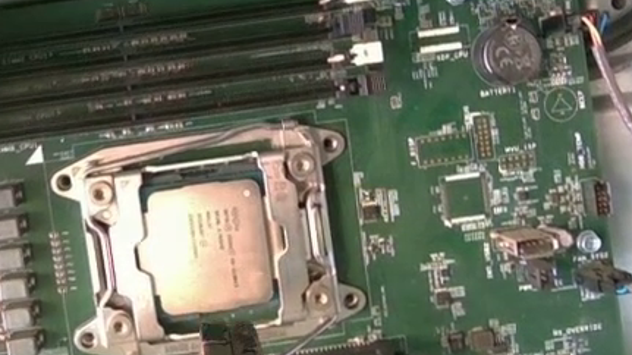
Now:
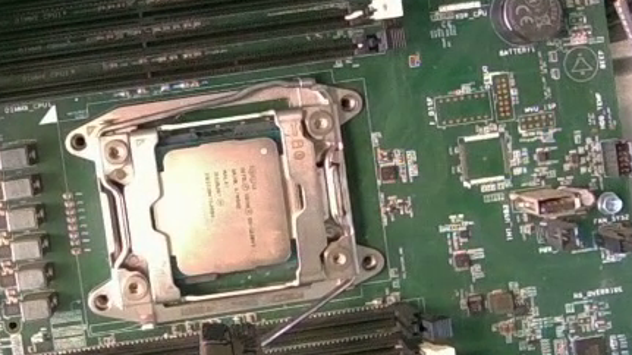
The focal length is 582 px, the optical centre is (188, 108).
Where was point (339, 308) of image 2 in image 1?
[321, 345]
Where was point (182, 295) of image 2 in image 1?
[166, 333]
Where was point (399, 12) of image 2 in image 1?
[379, 57]
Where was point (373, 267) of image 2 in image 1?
[354, 305]
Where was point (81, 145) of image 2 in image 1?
[67, 186]
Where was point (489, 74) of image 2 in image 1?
[469, 114]
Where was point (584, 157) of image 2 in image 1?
[563, 196]
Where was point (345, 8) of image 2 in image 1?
[328, 49]
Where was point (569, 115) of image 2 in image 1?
[549, 154]
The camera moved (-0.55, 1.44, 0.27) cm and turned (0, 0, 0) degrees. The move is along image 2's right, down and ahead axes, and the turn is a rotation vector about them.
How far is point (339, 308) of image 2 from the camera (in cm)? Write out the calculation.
Match in image 1: (321, 345)
Lens distortion: small
With the camera's turn undone = (321, 345) rotated by (0, 0, 0) degrees = (321, 345)
Disparity in y = 345 - 308 = 37 px
Pixels from centre = 345 - 108 = 237 px
Depth = (focal length * move down - pixels from centre * move ahead) / disparity = (582 * 1.44 - 237 * 0.27) / 37 = (838.08 - 63.99) / 37 = 774.09 / 37 = 20.9 cm
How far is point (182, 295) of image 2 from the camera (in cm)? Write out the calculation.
Match in image 1: (166, 333)
Lens distortion: small
With the camera's turn undone = (166, 333) rotated by (0, 0, 0) degrees = (166, 333)
Disparity in y = 333 - 295 = 38 px
Pixels from centre = 333 - 108 = 225 px
Depth = (focal length * move down - pixels from centre * move ahead) / disparity = (582 * 1.44 - 225 * 0.27) / 38 = (838.08 - 60.75) / 38 = 777.33 / 38 = 20.5 cm
